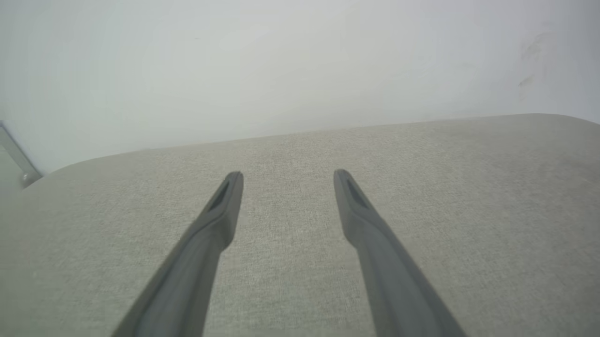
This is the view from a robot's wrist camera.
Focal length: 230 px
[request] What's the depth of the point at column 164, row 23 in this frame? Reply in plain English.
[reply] 47.1 cm from the camera.
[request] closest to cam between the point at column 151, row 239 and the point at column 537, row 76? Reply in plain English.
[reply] Should be the point at column 151, row 239.
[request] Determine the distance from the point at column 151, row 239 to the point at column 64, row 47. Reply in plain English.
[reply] They're about 55.5 cm apart.
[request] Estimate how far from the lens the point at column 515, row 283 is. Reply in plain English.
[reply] Somewhere near 17.0 cm.
